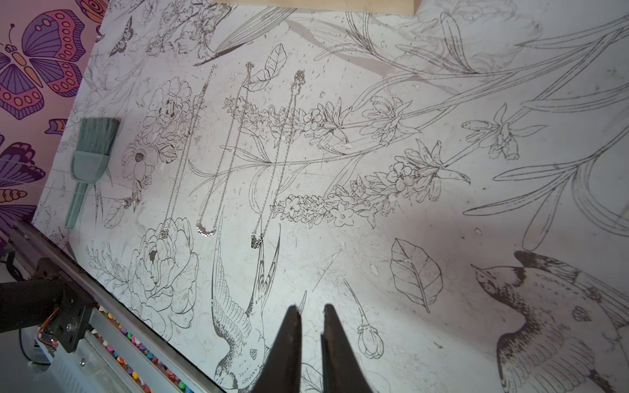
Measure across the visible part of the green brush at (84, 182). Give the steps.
True span ≈ 17.8 cm
Endpoints: (76, 221), (100, 118)
Span in pixels = √((100 - 76)² + (221 - 118)²) = 106 px
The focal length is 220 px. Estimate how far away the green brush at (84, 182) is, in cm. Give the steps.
Distance = focal length × true span / span in pixels = 220 × 17.8 / 106 = 36.9 cm
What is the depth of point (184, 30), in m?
0.360
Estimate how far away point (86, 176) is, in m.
0.396
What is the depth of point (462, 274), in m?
0.152
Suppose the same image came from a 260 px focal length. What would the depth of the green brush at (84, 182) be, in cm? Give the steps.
Distance = focal length × true span / span in pixels = 260 × 17.8 / 106 = 43.7 cm
